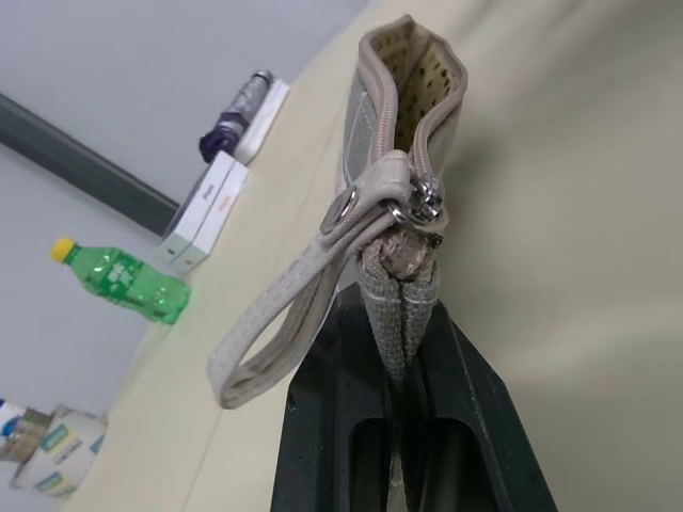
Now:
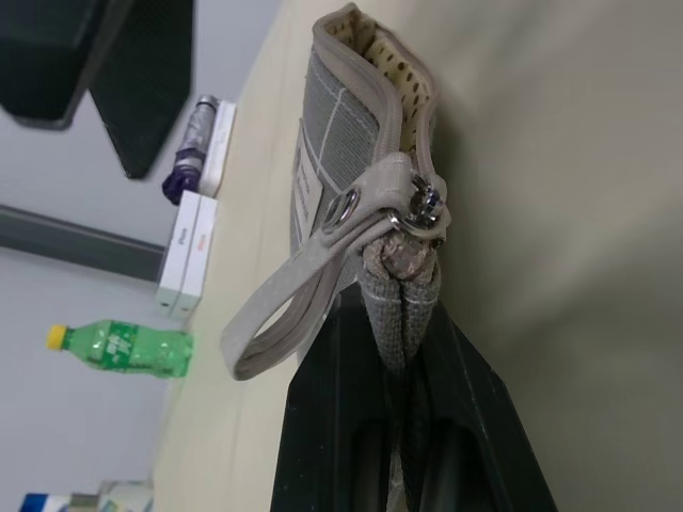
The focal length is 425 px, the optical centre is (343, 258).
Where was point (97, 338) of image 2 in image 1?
[101, 262]
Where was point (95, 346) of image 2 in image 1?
[97, 269]
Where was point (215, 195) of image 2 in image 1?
[247, 164]
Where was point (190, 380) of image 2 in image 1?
[177, 330]
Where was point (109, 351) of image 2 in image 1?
[110, 278]
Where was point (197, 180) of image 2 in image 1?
[235, 145]
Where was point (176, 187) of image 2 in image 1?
[213, 145]
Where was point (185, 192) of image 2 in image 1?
[220, 152]
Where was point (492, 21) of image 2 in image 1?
[618, 58]
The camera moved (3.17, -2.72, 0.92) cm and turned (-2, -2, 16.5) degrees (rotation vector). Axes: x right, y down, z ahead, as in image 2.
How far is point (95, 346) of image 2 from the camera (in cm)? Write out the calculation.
Same point in image 1: (97, 269)
Lens distortion: small
Corrected for the turn = (97, 269) rotated by (2, 2, -16.5) degrees = (128, 320)
Shift in x = 128 - 95 = 33 px
Pixels from centre = 128 - 343 = -215 px
Depth = (focal length * move right - pixels from centre * move ahead) / shift = (425 * 3.17 - (-215) * 0.92) / 33 = (1347.25 - (-197.8)) / 33 = 1545.05 / 33 = 46.8 cm
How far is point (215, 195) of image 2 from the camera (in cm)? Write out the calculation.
Same point in image 1: (247, 164)
Lens distortion: small
Corrected for the turn = (247, 164) rotated by (2, 2, -16.5) degrees = (237, 178)
Shift in x = 237 - 215 = 22 px
Pixels from centre = 237 - 343 = -106 px
Depth = (focal length * move right - pixels from centre * move ahead) / shift = (425 * 3.17 - (-106) * 0.92) / 22 = (1347.25 - (-97.52)) / 22 = 1444.77 / 22 = 65.7 cm
